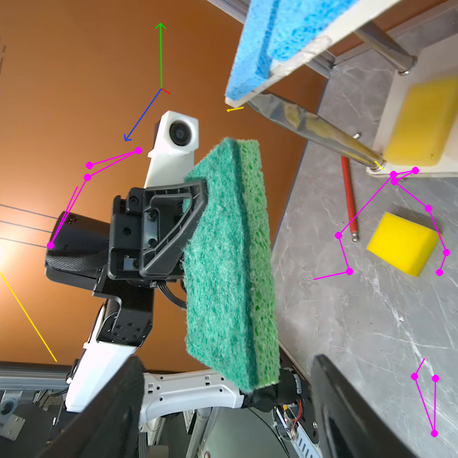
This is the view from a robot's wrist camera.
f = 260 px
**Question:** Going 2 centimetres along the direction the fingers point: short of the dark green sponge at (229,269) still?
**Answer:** yes

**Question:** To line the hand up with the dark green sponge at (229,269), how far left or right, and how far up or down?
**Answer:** 0.3 centimetres to the right, then 0.9 centimetres up

